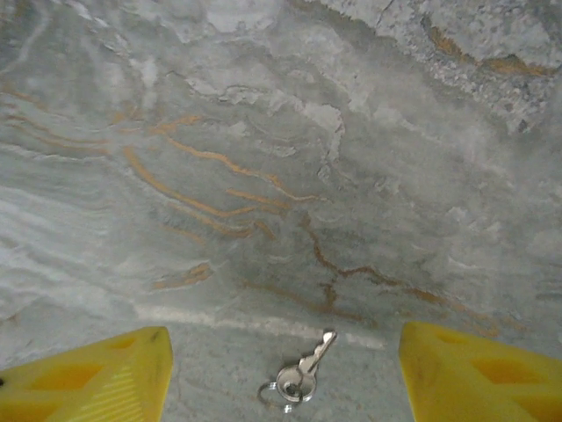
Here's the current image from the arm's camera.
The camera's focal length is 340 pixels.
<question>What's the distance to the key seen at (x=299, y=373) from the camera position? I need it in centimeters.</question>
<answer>Roughly 12.1 cm</answer>
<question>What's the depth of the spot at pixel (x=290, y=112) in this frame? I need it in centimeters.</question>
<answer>Roughly 10.9 cm</answer>
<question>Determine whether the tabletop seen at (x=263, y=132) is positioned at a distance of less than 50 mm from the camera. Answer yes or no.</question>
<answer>No</answer>
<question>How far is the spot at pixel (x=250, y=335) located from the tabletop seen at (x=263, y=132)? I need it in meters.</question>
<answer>Roughly 0.071 m</answer>
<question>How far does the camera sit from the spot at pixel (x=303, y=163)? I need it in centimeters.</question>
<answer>Roughly 11.1 cm</answer>
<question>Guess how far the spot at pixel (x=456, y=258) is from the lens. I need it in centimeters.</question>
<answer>Roughly 10.7 cm</answer>
